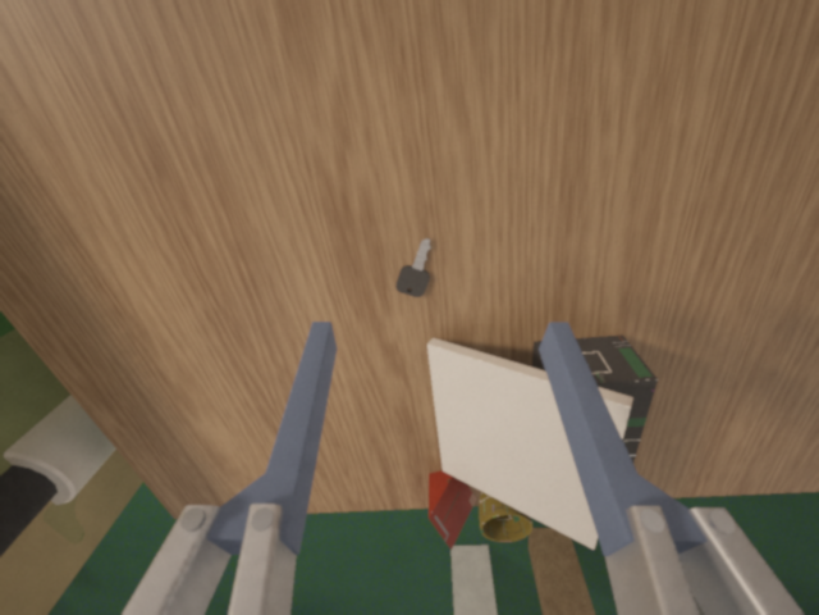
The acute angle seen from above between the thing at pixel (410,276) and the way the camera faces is 14°.
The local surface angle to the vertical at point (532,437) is 57°.
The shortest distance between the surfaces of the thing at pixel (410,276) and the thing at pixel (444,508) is 8 in.
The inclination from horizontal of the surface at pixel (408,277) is 0°.
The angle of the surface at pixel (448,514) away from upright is 35°.
